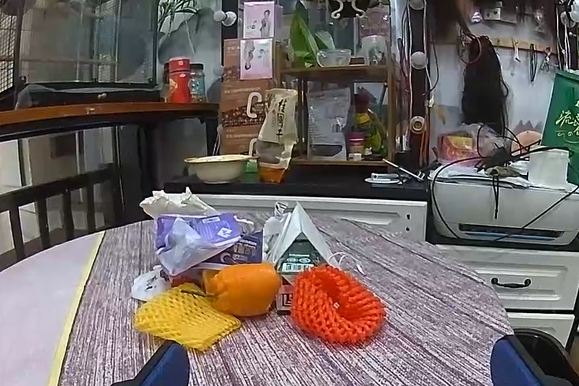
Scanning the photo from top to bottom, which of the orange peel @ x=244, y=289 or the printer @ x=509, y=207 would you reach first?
the printer
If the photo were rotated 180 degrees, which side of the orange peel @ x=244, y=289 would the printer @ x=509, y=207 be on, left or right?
left
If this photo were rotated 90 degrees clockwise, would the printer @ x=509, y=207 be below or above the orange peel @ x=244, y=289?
below
